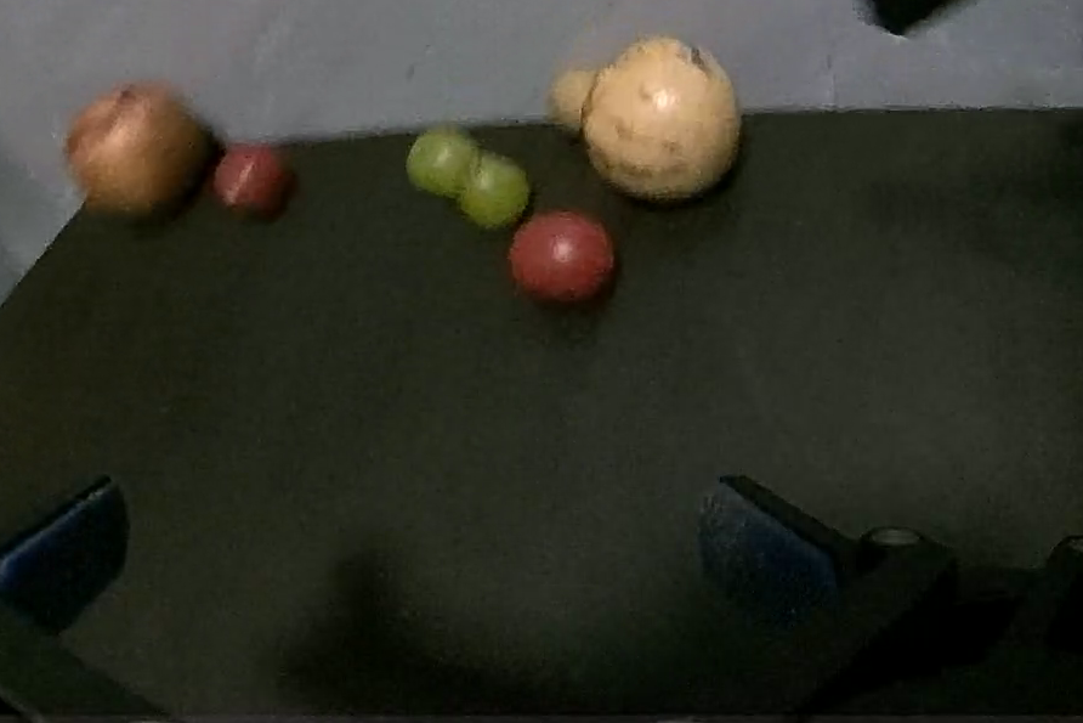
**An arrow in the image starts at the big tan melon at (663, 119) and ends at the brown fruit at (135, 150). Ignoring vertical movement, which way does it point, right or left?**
left

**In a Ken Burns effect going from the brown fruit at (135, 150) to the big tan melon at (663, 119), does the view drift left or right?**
right

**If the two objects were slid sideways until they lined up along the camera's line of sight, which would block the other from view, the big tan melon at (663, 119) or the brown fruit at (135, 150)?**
the big tan melon

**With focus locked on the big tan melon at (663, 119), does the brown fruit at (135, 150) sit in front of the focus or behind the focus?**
behind the focus

